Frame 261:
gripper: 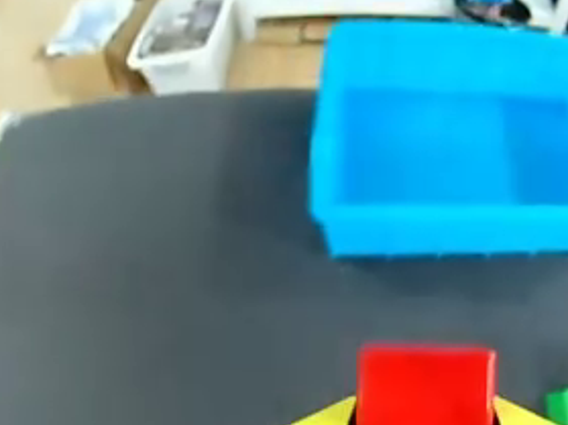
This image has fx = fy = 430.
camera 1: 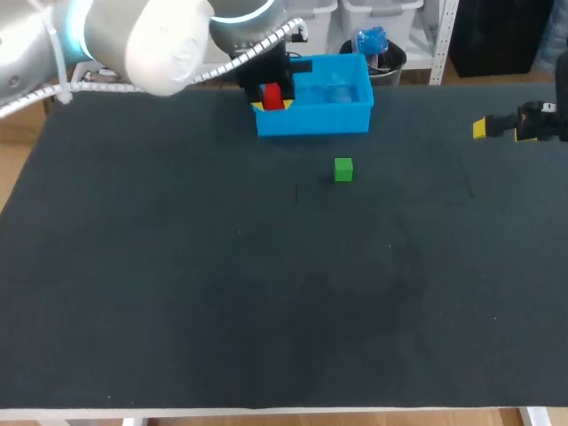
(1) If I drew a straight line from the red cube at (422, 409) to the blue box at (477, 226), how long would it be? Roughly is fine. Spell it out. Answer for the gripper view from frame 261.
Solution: Seventeen centimetres
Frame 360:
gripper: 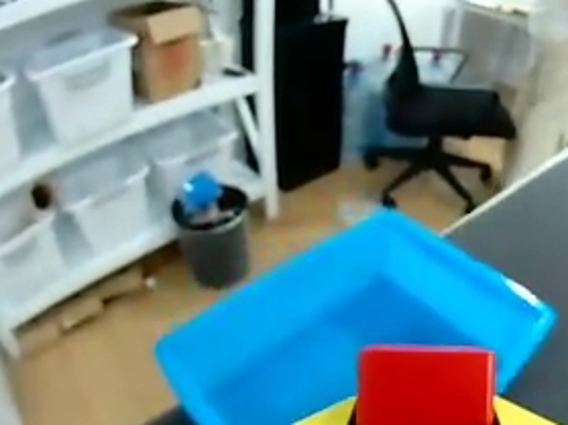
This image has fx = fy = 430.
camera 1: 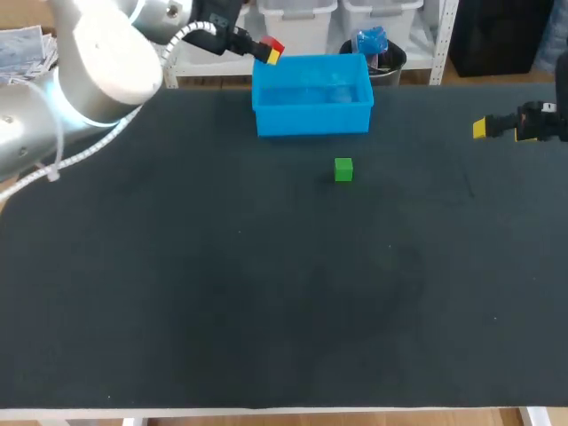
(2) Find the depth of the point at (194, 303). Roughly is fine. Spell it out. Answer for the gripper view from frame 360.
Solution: One hundred forty-one centimetres
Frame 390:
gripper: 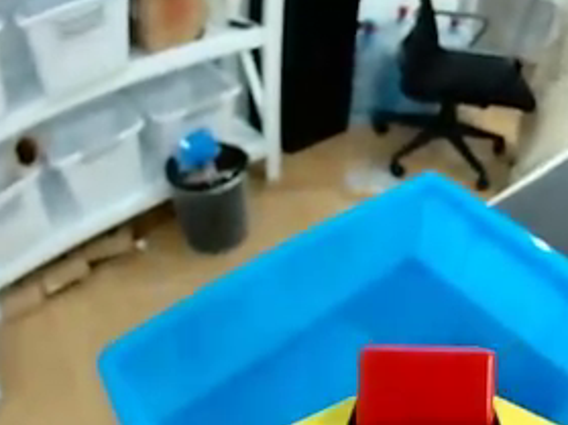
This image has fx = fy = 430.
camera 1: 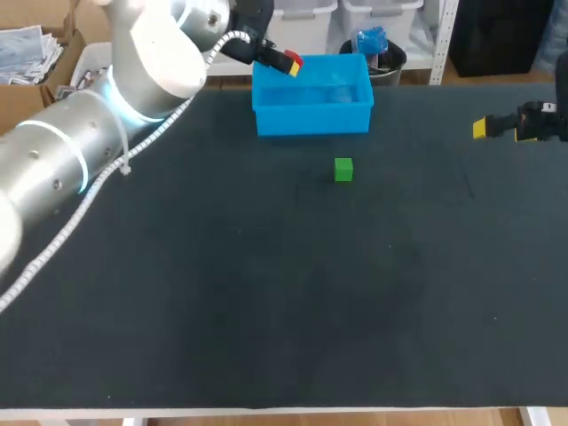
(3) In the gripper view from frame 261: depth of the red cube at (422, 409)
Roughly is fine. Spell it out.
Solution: Nine centimetres
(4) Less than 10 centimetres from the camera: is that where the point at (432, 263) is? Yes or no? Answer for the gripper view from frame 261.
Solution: No
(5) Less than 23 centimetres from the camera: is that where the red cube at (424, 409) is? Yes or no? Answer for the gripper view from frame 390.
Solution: Yes
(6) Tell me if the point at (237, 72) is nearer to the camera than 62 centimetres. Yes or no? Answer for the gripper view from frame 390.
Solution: No
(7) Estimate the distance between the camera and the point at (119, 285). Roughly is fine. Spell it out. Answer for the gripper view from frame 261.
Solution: Thirty-one centimetres
